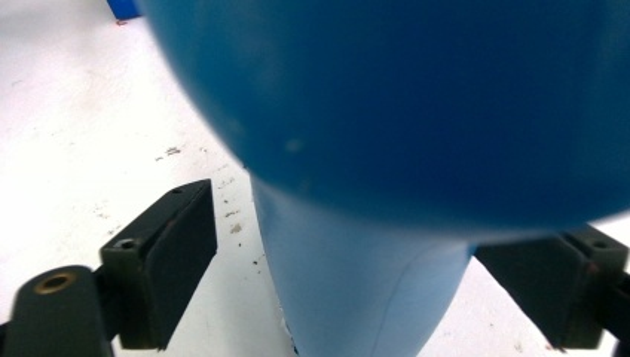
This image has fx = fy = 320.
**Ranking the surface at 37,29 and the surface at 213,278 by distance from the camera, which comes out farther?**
the surface at 37,29

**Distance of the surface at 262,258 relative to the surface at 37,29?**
about 32.6 cm

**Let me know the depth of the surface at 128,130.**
about 22.1 cm

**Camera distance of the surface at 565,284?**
about 6.8 cm

